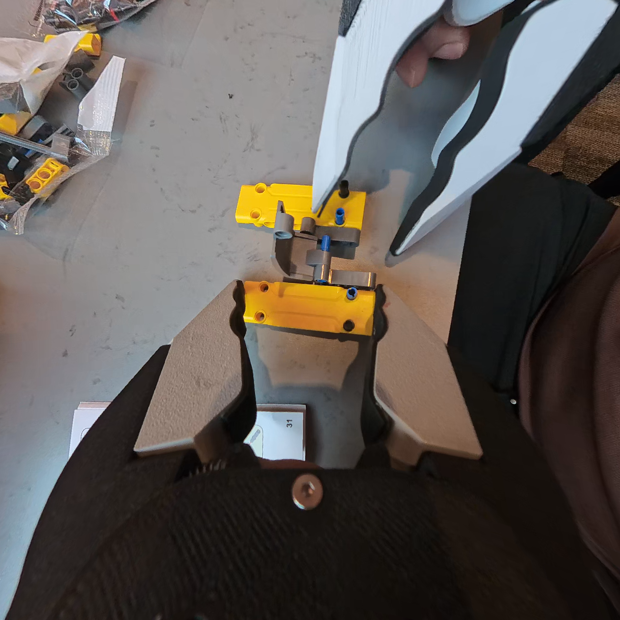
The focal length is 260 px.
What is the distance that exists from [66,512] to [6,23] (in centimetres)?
30.6

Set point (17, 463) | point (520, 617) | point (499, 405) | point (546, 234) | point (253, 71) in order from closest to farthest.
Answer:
point (520, 617), point (499, 405), point (17, 463), point (253, 71), point (546, 234)

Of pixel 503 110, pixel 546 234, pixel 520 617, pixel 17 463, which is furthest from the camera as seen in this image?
pixel 546 234

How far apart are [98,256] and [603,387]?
0.34m

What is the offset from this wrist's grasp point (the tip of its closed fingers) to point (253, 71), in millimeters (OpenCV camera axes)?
(-37, -141, 18)

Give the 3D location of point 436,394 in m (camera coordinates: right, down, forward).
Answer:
(0.036, 0.024, 0.073)

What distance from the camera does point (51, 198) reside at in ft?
0.53

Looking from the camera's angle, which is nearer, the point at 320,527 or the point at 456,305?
the point at 320,527

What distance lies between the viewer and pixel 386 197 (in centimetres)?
16.0

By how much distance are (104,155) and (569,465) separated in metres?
0.39

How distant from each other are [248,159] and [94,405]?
0.17m

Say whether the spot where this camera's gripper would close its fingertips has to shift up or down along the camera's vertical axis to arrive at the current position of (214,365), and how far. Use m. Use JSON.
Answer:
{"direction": "down", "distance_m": 0.032}

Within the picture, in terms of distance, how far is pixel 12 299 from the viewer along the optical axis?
6.00 inches

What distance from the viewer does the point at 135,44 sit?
173 millimetres

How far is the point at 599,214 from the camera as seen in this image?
254 millimetres

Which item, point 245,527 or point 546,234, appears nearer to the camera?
point 245,527

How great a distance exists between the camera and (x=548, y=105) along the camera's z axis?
9.6 cm

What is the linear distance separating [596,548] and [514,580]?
0.30 metres

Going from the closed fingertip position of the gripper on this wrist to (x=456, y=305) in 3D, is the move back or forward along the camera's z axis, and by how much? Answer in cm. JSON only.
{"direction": "forward", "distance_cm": 10.6}

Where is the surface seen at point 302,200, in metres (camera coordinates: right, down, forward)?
(-0.005, -0.062, 0.148)

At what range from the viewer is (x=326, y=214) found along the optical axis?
0.475ft

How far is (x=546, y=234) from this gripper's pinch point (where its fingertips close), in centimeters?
24.1

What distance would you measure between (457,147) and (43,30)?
0.27 m

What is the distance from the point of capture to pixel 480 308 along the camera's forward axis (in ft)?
0.82

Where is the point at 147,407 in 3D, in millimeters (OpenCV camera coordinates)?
(-44, 26, 70)

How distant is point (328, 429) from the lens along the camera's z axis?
144 mm

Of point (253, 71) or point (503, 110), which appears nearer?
point (503, 110)
